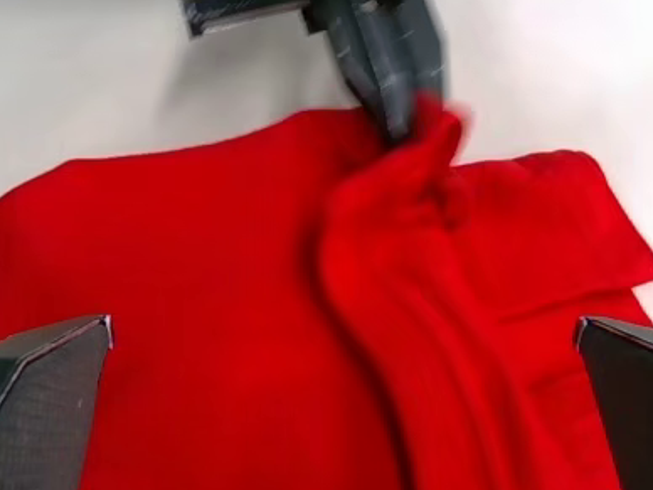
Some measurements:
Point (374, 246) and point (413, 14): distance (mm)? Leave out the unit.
78
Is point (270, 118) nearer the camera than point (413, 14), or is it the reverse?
point (413, 14)
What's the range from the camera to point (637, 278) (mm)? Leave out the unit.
222
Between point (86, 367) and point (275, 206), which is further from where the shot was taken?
point (275, 206)
